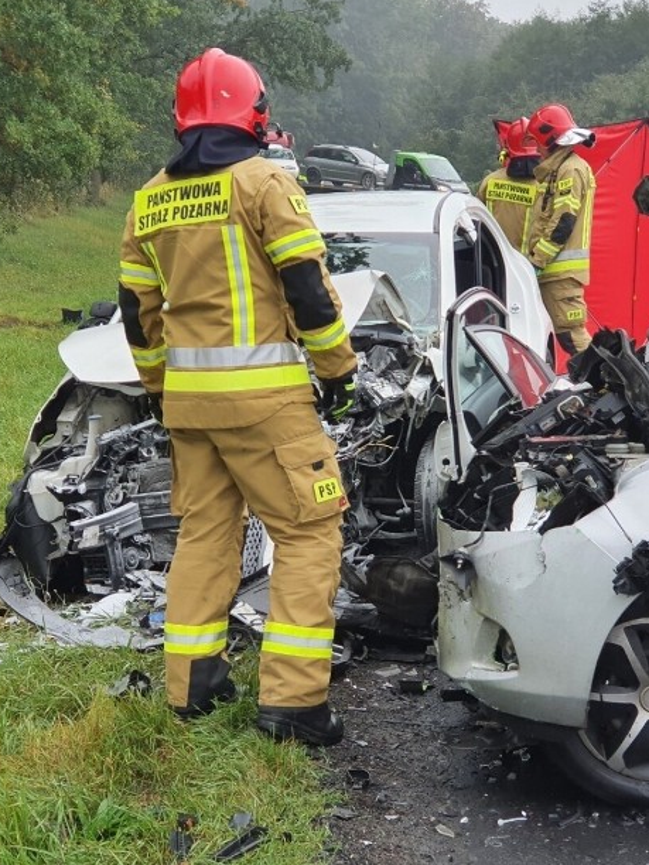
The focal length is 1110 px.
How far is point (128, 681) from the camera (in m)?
3.547
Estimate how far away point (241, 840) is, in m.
2.768
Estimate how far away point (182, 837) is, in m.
2.807
